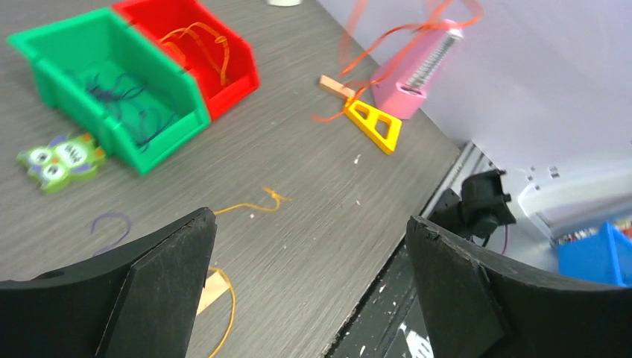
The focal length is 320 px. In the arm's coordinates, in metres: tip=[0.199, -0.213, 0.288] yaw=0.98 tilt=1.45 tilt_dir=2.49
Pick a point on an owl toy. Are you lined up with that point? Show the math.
Owl toy: at (62, 163)
Spot straight below the gripper: (206, 315)
Offset right in the image ~ -0.184 m
Offset up in the image ~ 0.139 m
Image right, in the arm's axes = (cos(yaw), sin(yaw)) = (cos(0.98), sin(0.98)) = (0.557, 0.830)
Image up, in the arm's axes = (-sin(yaw), cos(yaw)) = (-0.830, 0.557)
Move = offset right * image right + offset up * image up = -0.184 * (0.557, 0.830) + 0.139 * (-0.830, 0.557) = (-0.218, -0.075) m
New position = tip + move = (0.199, -0.213) + (-0.218, -0.075) = (-0.019, -0.288) m
Length of the move = sqrt((-0.218)**2 + (-0.075)**2) = 0.231 m
Lined up (within 0.02 m)? 0.231 >= 0.02, so no
